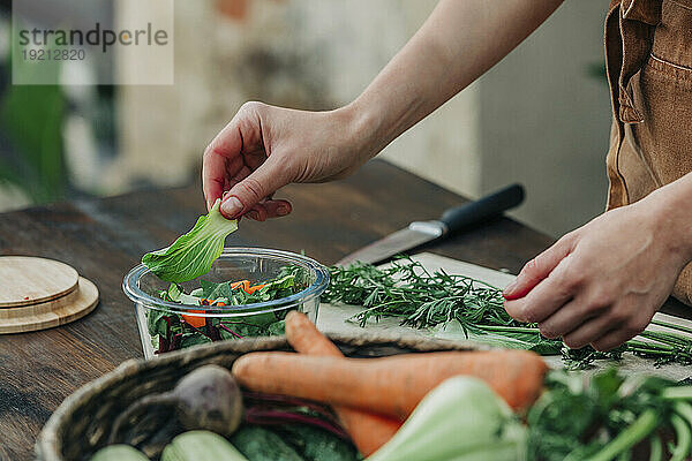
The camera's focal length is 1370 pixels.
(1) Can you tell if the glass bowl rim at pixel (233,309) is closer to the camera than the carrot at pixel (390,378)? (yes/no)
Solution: no
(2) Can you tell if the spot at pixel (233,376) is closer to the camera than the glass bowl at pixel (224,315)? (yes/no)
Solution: yes
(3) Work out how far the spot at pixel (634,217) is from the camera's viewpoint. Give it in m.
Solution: 0.951 meters
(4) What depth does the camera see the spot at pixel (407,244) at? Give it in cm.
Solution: 135.9 centimeters
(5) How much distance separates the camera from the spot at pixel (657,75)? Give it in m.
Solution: 1.193 meters
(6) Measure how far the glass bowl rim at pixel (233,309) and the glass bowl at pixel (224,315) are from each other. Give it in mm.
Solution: 8 millimeters
